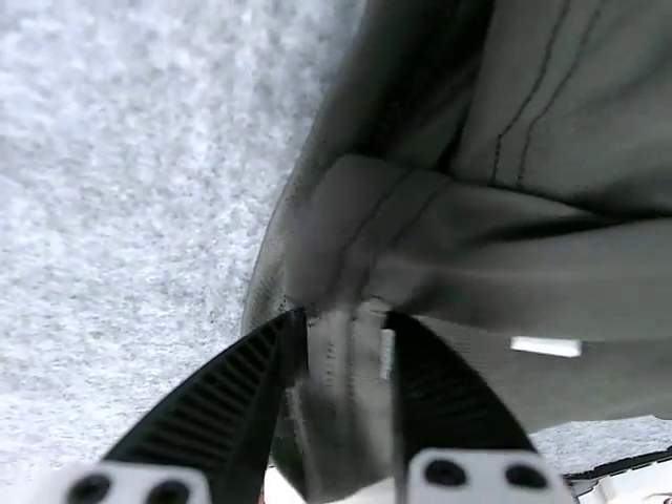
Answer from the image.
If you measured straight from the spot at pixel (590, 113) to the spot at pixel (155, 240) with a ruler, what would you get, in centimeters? 10.6 centimeters
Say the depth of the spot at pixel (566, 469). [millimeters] 310 millimeters
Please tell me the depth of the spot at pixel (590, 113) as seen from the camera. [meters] 0.100 meters
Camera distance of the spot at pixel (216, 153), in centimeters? 10.7 centimeters
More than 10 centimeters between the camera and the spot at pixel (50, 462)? yes
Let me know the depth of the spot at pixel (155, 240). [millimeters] 125 millimeters
